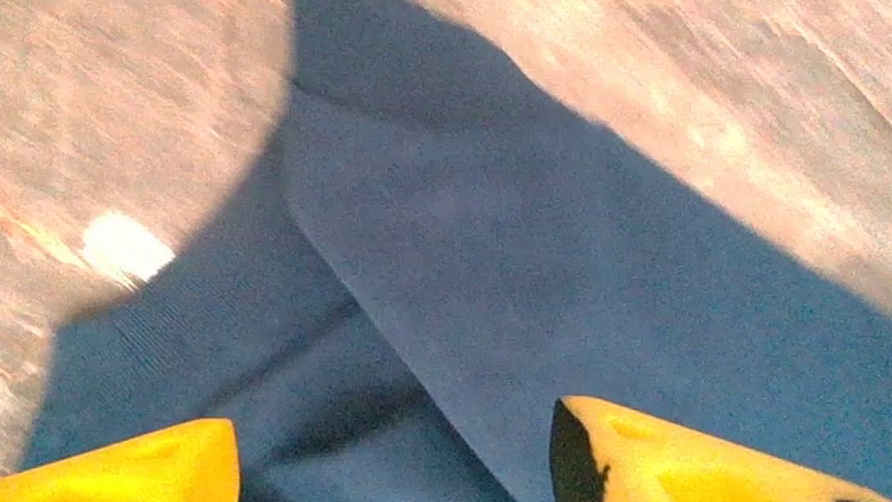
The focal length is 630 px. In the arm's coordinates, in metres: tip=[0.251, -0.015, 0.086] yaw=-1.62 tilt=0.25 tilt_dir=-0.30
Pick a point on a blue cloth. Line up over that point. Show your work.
Blue cloth: at (444, 255)
Going straight down, the gripper lands at: (377, 282)
Offset right in the image ≈ 0.018 m
Offset up in the image ≈ 0.007 m
Image right, in the arm's axes = (cos(yaw), sin(yaw)) = (cos(-1.62), sin(-1.62)) = (-0.049, -0.999)
Image up, in the arm's axes = (-sin(yaw), cos(yaw)) = (0.999, -0.049)
Move = offset right * image right + offset up * image up = 0.018 * (-0.049, -0.999) + 0.007 * (0.999, -0.049) = (0.006, -0.018) m
Goal = tip + move = (0.251, -0.015) + (0.006, -0.018) = (0.257, -0.033) m
Distance to move = sqrt(0.006^2 + (-0.018)^2) = 0.019 m
Lined up already (within 0.02 m)? 0.019 < 0.02, so yes
